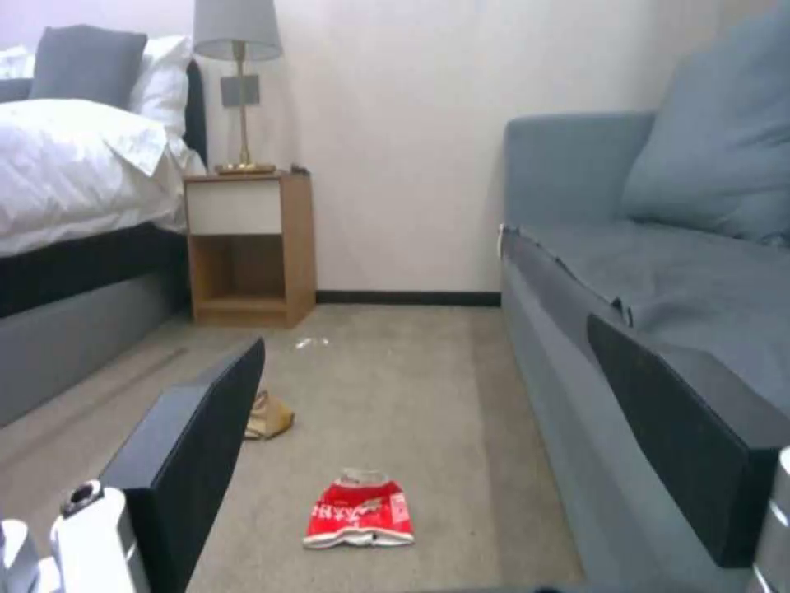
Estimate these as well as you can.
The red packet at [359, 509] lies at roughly 653 mm from the camera.
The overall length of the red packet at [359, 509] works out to 155 mm.
